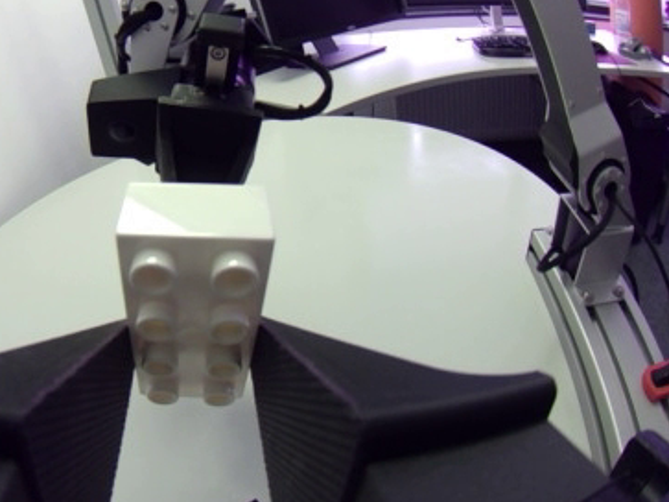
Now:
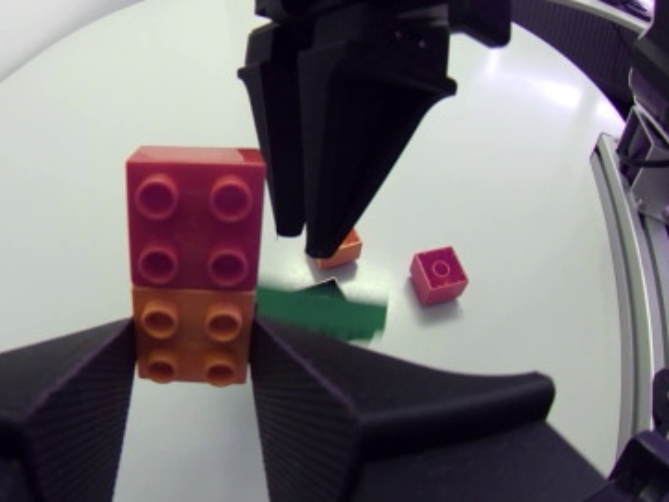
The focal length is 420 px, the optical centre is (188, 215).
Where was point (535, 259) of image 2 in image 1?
hidden
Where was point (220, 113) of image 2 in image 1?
hidden
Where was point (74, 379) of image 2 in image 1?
on the gripper
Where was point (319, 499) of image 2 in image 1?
on the gripper
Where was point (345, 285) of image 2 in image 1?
hidden
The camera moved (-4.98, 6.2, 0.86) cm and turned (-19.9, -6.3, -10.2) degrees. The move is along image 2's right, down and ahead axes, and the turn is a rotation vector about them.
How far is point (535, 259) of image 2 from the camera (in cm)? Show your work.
Match in image 1: hidden, so can't triangulate
Estimated depth ≈ 24.6 cm
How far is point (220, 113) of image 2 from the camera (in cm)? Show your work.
Match in image 1: hidden, so can't triangulate
Estimated depth ≈ 44.7 cm
